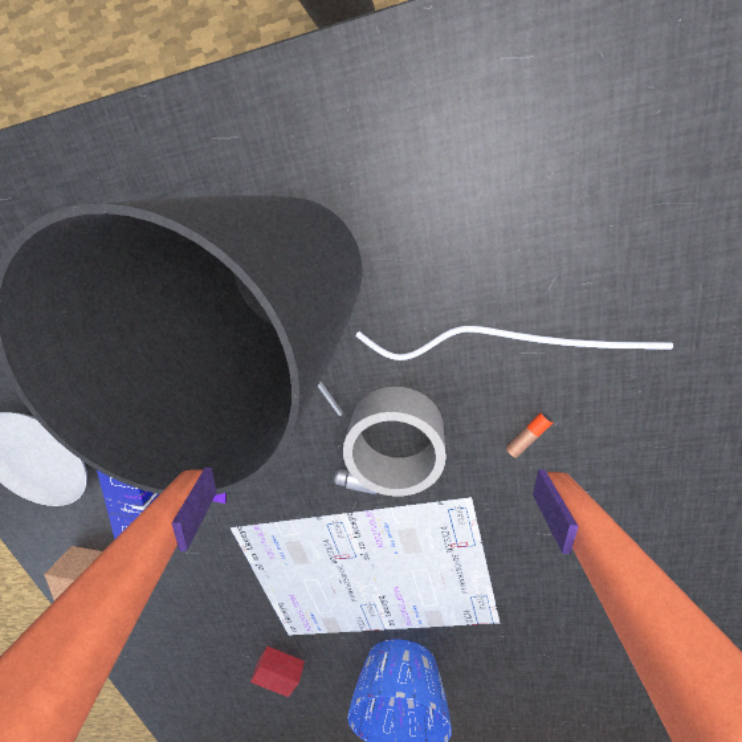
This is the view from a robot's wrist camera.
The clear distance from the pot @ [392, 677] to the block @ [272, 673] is 9.0 centimeters.
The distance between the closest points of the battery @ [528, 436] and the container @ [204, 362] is 20.0 centimeters.
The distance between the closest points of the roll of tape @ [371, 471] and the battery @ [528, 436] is 6.2 centimeters.
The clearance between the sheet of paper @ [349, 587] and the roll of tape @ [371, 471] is 5.6 centimeters.
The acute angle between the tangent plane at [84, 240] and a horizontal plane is 90°.
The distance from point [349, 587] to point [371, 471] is 22.4 centimeters.
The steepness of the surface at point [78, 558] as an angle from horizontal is 90°.
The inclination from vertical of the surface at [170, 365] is 0°.
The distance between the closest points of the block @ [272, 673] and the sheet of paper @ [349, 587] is 4.5 centimeters.
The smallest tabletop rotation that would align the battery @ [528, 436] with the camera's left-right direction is 58°.
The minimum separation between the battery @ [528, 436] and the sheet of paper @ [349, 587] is 7.3 centimeters.
